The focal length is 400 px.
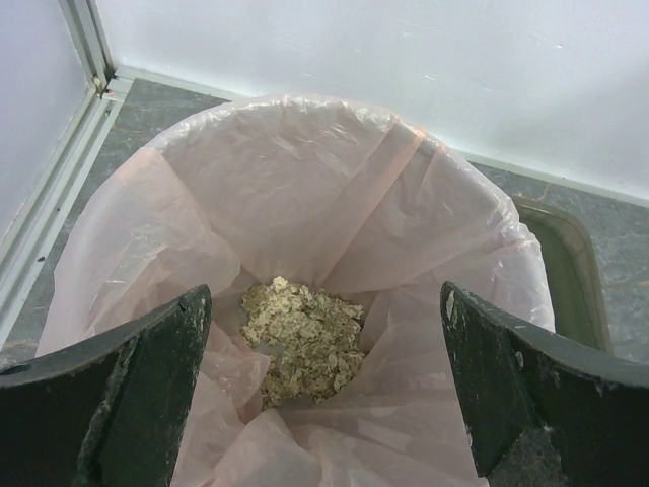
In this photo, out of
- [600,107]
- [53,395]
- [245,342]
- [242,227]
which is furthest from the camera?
[600,107]

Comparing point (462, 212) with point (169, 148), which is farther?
point (462, 212)

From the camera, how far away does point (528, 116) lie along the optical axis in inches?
23.86

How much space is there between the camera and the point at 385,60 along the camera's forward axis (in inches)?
21.60

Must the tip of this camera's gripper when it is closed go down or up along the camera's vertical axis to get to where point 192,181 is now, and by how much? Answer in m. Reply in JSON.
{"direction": "up", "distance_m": 0.059}

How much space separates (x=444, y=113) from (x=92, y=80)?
531 mm

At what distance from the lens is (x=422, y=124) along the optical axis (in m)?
0.640

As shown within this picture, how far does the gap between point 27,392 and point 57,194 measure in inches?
20.36

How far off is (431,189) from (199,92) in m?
0.448

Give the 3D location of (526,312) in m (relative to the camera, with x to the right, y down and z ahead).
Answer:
(0.108, 0.038, 0.218)

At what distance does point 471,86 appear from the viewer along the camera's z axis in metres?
0.573

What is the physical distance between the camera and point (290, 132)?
26.2cm

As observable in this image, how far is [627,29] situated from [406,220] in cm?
43.1

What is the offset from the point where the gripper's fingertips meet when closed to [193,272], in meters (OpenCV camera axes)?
(-0.070, -0.005, 0.060)

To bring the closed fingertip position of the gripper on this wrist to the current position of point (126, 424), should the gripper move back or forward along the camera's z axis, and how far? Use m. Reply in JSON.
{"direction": "back", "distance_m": 0.061}

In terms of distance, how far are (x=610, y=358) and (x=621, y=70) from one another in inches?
24.25

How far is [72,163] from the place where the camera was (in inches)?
19.93

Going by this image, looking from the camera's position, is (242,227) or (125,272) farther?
(242,227)

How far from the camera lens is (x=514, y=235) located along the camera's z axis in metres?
0.238

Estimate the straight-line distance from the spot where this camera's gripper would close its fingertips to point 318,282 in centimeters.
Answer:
29.6

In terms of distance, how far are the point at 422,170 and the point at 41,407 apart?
0.807ft

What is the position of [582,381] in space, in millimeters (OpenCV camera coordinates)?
(42, 23, 65)

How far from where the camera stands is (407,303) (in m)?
0.322

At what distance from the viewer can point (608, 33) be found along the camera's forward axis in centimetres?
49.1

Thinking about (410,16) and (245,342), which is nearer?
(245,342)

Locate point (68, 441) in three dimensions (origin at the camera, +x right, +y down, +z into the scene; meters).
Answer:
(-0.046, 0.035, 0.069)

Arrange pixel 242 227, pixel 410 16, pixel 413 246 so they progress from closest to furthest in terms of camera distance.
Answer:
pixel 413 246 → pixel 242 227 → pixel 410 16
